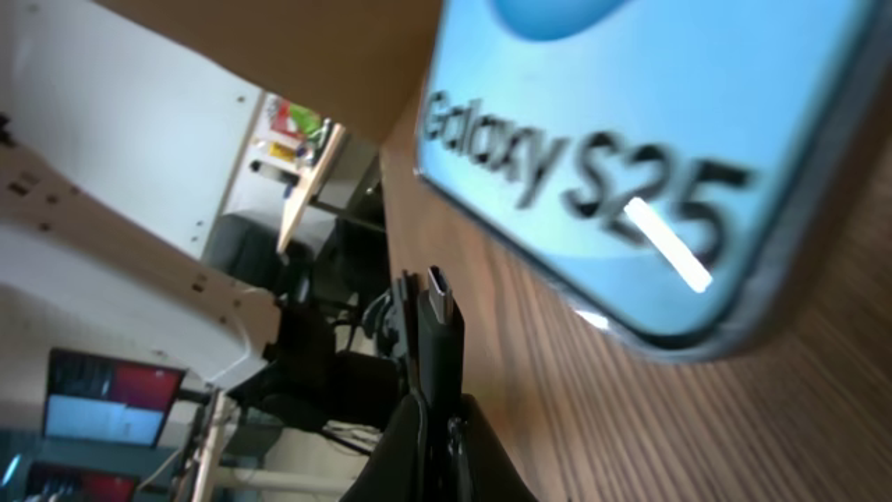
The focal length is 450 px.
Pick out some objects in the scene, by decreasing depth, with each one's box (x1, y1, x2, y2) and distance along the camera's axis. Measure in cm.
1. black office chair: [202, 213, 314, 303]; 262.0 cm
2. black office chair: [316, 197, 390, 350]; 247.3 cm
3. wooden desk: [276, 124, 346, 254]; 226.7 cm
4. computer monitor: [43, 349, 185, 446]; 139.6 cm
5. wooden desk: [382, 102, 892, 502]; 17.4 cm
6. Samsung Galaxy smartphone: [417, 0, 892, 361]; 3.5 cm

